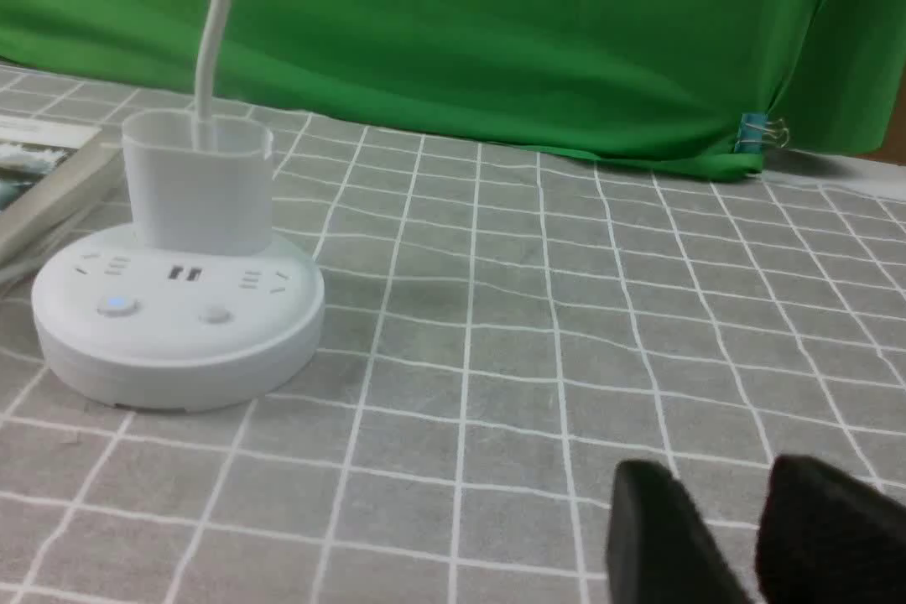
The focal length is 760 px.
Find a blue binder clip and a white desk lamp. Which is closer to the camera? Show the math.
Blue binder clip: pixel (758, 133), depth ~ 65.9 cm
White desk lamp: pixel (179, 327), depth ~ 34.4 cm
Compare the depths: 34.4 < 65.9
Answer: white desk lamp
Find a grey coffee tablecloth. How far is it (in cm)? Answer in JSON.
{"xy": [476, 377], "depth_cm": 39.5}
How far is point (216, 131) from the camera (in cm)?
38.9
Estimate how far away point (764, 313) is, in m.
0.492
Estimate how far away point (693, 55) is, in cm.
63.3
